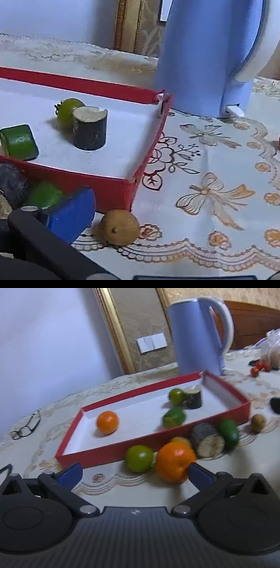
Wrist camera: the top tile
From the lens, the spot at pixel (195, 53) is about 394 mm away.
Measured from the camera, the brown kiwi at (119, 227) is 199 mm away.
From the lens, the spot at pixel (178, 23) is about 401 mm away.
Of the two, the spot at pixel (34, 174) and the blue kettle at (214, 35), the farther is the blue kettle at (214, 35).
